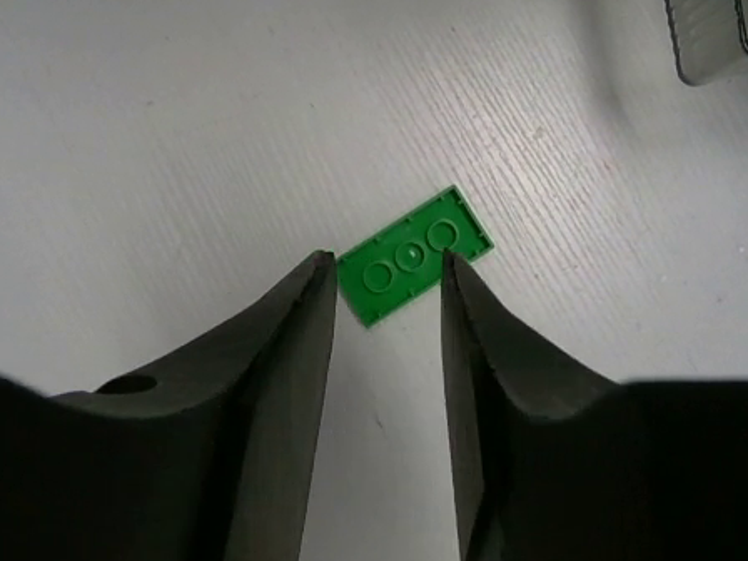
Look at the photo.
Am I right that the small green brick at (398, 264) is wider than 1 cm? yes
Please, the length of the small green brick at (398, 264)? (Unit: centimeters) 6.5 cm
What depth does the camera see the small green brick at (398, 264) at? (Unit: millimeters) 279 mm
